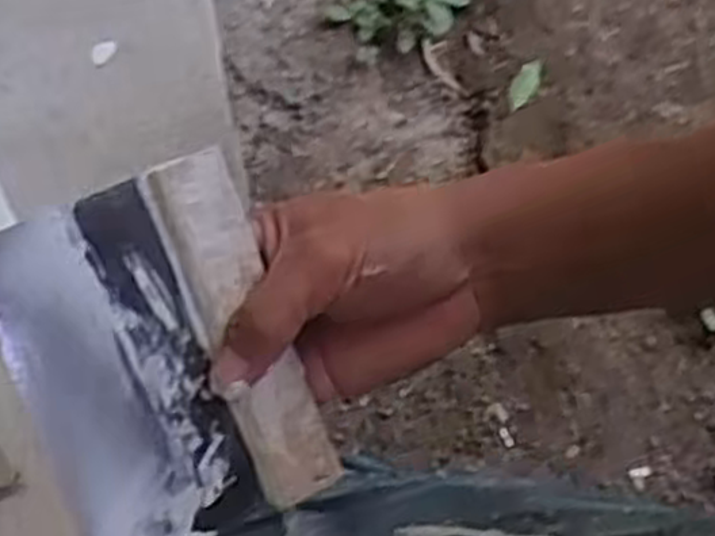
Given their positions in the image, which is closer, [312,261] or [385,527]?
[312,261]

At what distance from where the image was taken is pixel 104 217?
40.6 centimetres

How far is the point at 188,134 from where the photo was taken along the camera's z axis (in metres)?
1.001

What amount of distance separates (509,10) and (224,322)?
1.016 meters

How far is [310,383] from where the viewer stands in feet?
1.467

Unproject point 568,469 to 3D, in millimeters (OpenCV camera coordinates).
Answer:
(190, 190, 1041)

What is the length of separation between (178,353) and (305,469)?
0.074 meters

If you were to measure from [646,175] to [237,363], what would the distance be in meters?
0.181

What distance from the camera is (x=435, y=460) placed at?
1048mm

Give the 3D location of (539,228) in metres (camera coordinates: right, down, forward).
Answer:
(0.069, -0.014, 0.446)

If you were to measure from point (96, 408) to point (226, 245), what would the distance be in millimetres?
82

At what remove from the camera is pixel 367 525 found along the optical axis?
0.565 meters

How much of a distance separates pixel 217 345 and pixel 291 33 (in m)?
0.993

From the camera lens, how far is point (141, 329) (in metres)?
0.415

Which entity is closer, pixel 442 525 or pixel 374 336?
pixel 374 336

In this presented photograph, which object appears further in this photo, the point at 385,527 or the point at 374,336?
the point at 385,527

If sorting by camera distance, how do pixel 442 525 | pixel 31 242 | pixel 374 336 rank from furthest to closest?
pixel 442 525 → pixel 374 336 → pixel 31 242

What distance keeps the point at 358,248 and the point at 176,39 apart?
68.3 cm

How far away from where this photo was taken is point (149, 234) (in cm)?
41.5

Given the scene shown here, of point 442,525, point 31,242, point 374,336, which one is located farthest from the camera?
point 442,525

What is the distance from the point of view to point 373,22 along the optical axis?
4.426 feet

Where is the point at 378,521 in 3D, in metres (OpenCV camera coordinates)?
(0.009, 0.133, 0.564)

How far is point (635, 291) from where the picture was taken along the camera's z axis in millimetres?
470
